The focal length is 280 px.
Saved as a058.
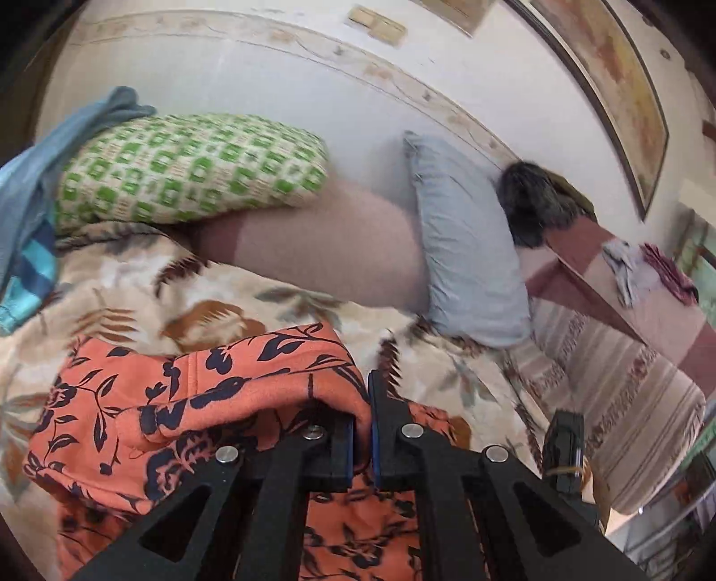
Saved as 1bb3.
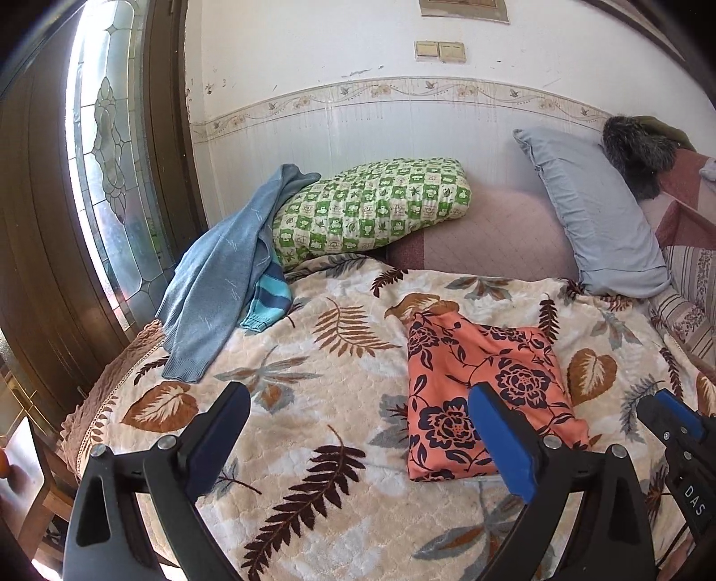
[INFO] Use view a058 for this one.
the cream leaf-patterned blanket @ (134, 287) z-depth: 11.7 inches
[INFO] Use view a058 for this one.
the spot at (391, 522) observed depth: 8.5 inches
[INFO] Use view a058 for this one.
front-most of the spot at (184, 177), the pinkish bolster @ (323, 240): the spot at (184, 177)
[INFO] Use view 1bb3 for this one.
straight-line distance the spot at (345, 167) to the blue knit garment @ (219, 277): 24.5 inches
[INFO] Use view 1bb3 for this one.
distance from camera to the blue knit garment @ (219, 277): 21.9 inches
